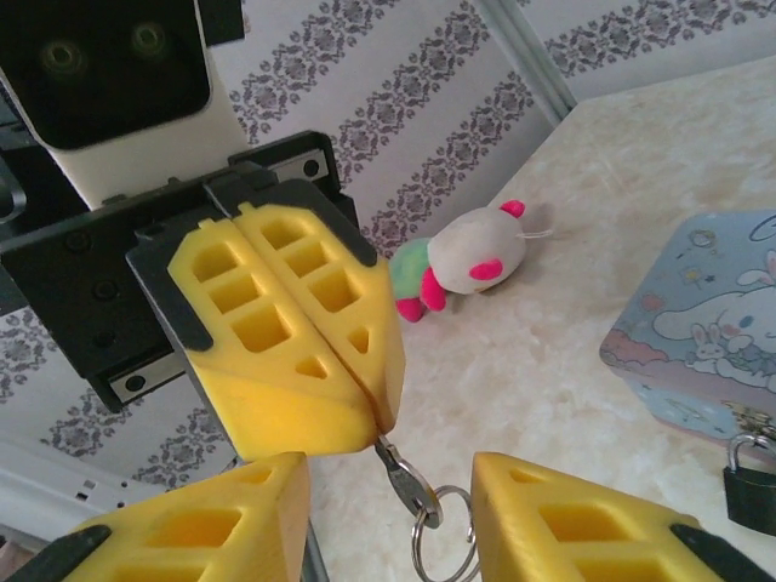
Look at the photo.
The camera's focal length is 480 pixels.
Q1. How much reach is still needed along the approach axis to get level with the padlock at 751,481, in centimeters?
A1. 10.6 cm

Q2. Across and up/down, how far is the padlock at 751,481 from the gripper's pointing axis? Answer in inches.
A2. right by 7.3 in, down by 4.6 in

